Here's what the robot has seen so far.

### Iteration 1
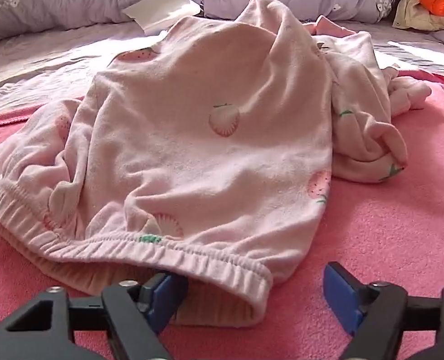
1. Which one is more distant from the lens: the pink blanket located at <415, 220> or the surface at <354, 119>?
It's the surface at <354, 119>.
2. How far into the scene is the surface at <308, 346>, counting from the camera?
Approximately 131mm.
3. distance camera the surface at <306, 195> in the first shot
I'd say 208mm.

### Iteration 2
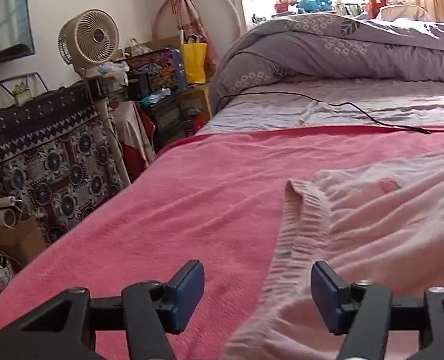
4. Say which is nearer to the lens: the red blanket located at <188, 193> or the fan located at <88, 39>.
The red blanket is in front.
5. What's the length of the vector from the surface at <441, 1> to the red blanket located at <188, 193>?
Around 2478mm.
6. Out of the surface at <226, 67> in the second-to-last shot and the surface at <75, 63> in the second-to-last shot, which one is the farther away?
That's the surface at <75, 63> in the second-to-last shot.
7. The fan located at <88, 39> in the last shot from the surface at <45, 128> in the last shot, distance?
Looks like 403mm.
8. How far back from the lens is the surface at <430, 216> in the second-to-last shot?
203mm from the camera.
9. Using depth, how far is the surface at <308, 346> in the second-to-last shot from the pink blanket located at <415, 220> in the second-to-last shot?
About 124mm.
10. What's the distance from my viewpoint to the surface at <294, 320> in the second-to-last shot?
143mm, roughly.
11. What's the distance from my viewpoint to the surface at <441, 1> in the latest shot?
Approximately 1788mm.
